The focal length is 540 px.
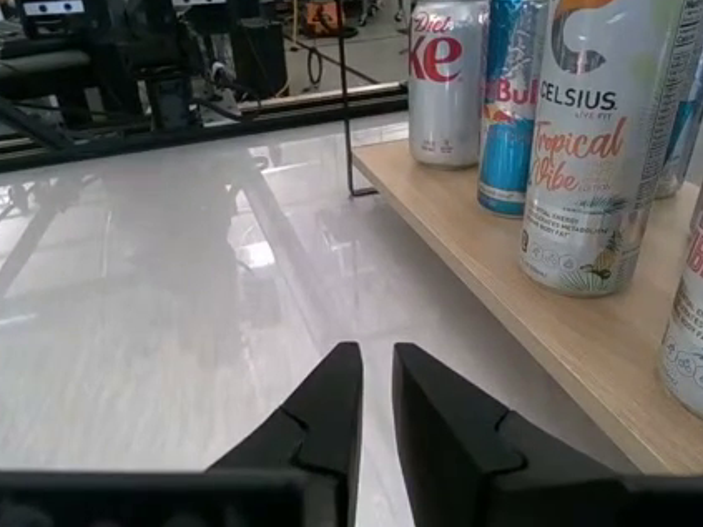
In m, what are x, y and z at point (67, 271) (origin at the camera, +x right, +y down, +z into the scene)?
(-0.227, 0.007, 0.418)

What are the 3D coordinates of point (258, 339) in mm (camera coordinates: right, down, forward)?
(-59, 48, 334)

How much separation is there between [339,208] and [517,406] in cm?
26.5

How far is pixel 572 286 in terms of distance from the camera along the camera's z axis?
27.2 centimetres

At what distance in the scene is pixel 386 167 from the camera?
44.8cm

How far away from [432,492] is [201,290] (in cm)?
33.1

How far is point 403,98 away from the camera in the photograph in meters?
0.740

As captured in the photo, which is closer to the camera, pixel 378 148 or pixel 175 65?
pixel 378 148

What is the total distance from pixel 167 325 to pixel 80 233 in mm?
188

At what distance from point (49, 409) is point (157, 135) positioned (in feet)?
1.480

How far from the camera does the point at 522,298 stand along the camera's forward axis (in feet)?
0.908

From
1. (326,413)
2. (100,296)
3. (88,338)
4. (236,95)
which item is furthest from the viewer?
(236,95)

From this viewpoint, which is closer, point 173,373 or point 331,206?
point 173,373

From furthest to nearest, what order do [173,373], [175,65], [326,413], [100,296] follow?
[175,65] → [100,296] → [173,373] → [326,413]

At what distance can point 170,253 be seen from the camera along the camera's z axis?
0.437 metres

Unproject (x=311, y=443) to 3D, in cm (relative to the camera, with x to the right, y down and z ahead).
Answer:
(-0.5, 2.2, 6.4)

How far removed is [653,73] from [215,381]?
0.843 ft

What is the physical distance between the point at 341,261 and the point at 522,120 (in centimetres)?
16.2

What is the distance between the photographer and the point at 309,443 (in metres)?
0.064

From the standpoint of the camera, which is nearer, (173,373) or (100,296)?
(173,373)

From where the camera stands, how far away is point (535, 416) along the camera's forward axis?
0.272 m

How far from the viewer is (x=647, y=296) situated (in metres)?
0.272

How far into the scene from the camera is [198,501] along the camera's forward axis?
1.30 inches
